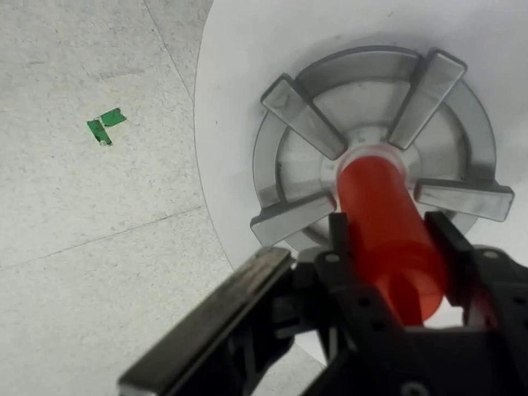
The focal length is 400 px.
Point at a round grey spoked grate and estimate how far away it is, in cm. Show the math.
Location: (359, 103)
Opposite edges: (253, 157), (492, 130)
Span in the image = √((492 − 253)² + (157 − 130)²) = 241 px
True span ≈ 12.6 cm
Distance from the camera = focal length × true span ÷ span in the image = 400 × 12.6 ÷ 241 = 20.9 cm
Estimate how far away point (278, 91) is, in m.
0.191
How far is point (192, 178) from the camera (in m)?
0.754
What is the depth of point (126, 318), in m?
0.913
